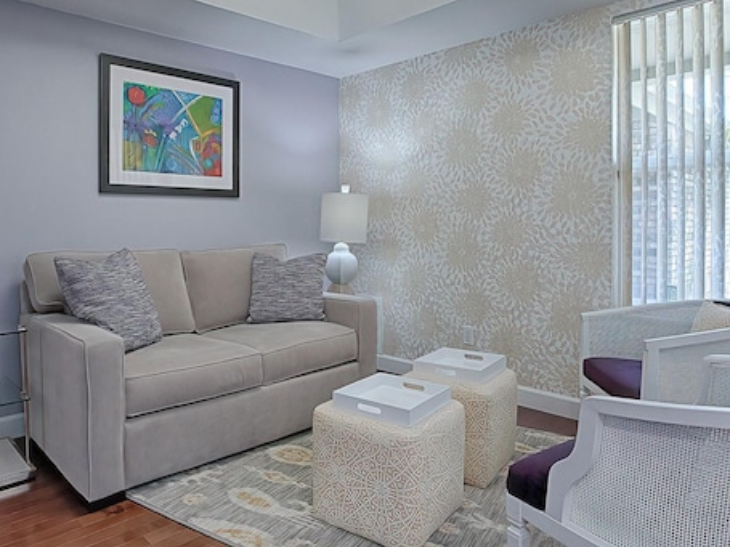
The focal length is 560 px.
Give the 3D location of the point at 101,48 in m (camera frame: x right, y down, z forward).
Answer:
(-1.54, -1.31, 3.11)

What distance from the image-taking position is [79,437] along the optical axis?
223cm

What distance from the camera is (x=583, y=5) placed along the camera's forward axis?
3.08m

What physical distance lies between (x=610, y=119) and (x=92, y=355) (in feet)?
9.35

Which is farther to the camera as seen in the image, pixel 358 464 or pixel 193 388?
pixel 193 388

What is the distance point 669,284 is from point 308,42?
257 centimetres

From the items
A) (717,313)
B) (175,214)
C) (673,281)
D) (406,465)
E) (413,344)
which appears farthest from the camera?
(413,344)

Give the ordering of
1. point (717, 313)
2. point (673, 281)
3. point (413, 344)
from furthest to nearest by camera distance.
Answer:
1. point (413, 344)
2. point (673, 281)
3. point (717, 313)

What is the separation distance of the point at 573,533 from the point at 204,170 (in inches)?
119

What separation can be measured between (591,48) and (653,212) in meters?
0.98

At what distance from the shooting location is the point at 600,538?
144cm

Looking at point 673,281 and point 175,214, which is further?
point 175,214

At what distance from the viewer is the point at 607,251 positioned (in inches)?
126

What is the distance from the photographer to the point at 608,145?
3.13 meters

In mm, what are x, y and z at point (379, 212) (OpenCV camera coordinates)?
(106, -483, 4360)

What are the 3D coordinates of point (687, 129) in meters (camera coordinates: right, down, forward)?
(1.64, -0.74, 2.91)

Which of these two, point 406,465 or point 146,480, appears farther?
point 146,480

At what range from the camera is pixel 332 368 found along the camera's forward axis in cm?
323

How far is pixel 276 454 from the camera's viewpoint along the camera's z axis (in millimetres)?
2816

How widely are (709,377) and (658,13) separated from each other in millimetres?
2088

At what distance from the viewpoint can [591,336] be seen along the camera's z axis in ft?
9.33

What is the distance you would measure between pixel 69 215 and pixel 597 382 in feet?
9.38

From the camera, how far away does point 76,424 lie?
2.24 m
